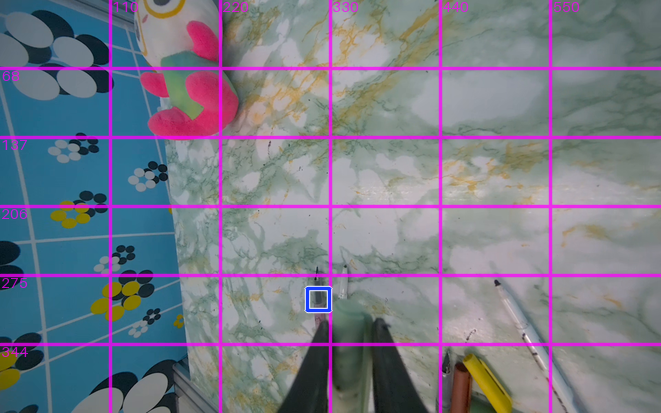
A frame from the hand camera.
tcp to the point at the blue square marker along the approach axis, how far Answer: Roughly 5 in
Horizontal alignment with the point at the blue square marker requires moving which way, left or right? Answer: Left
